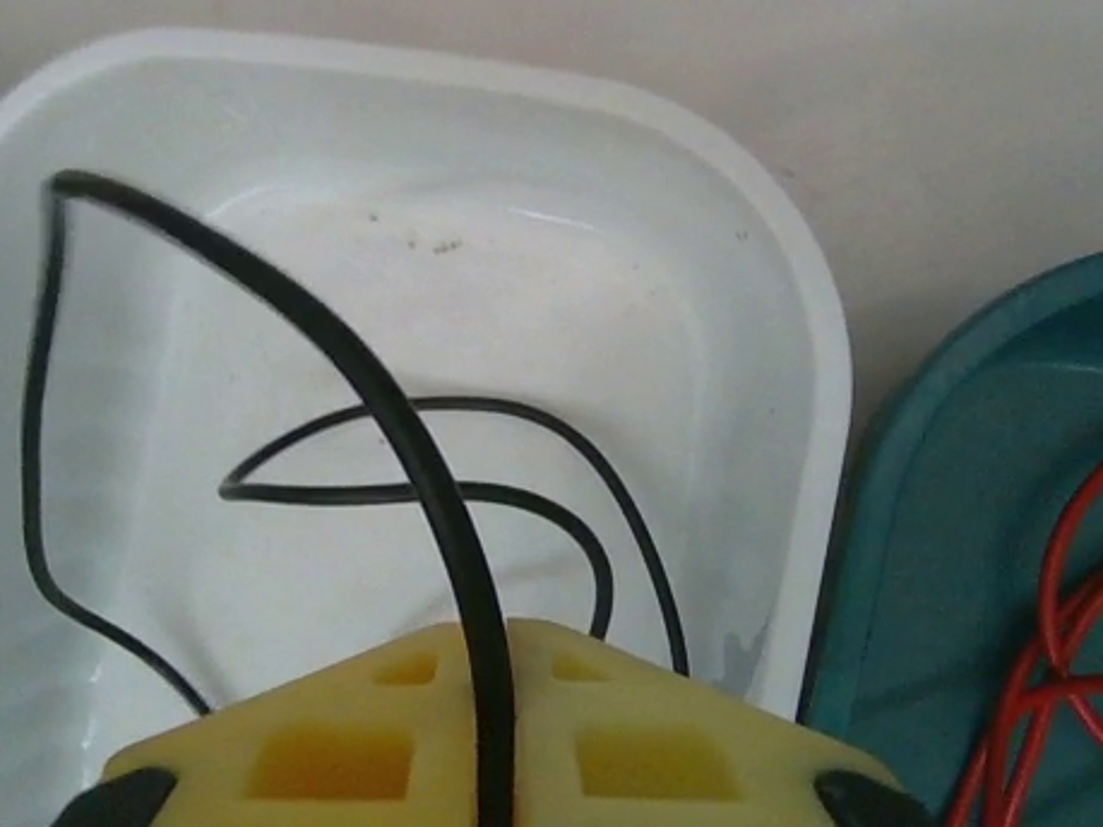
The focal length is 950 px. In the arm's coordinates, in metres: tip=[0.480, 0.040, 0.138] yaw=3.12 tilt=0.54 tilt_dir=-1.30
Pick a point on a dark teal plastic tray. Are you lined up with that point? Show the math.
Dark teal plastic tray: at (976, 453)
Spot straight below the gripper: (583, 507)
Gap right in the picture ≈ 0.082 m
Gap up in the picture ≈ 0.014 m
Picture right, in the arm's axes = (cos(yaw), sin(yaw)) = (cos(3.12), sin(3.12)) = (-1.000, 0.022)
Picture up, in the arm's axes = (-sin(yaw), cos(yaw)) = (-0.022, -1.000)
Move = gap right × picture right + gap up × picture up = 0.082 × (-1.000, 0.022) + 0.014 × (-0.022, -1.000) = (-0.082, -0.012) m
New position = tip + move = (0.480, 0.040) + (-0.082, -0.012) = (0.398, 0.028) m
Distance to move = √((-0.082)² + (-0.012)²) = 0.083 m
Lined up (within 0.02 m)? 0.083 ≥ 0.02, so no
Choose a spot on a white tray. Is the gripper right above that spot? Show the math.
White tray: at (553, 241)
Spot straight below the gripper: (583, 507)
Gap right in the picture ≈ -0.006 m
Gap up in the picture ≈ 0.059 m
Picture right, in the arm's axes = (cos(yaw), sin(yaw)) = (cos(3.12), sin(3.12)) = (-1.000, 0.022)
Picture up, in the arm's axes = (-sin(yaw), cos(yaw)) = (-0.022, -1.000)
Move = gap right × picture right + gap up × picture up = -0.006 × (-1.000, 0.022) + 0.059 × (-0.022, -1.000) = (0.005, -0.059) m
New position = tip + move = (0.480, 0.040) + (0.005, -0.059) = (0.485, -0.019) m
Distance to move = √(0.005² + (-0.059)²) = 0.059 m
Lined up (within 0.02 m)? 0.059 ≥ 0.02, so no
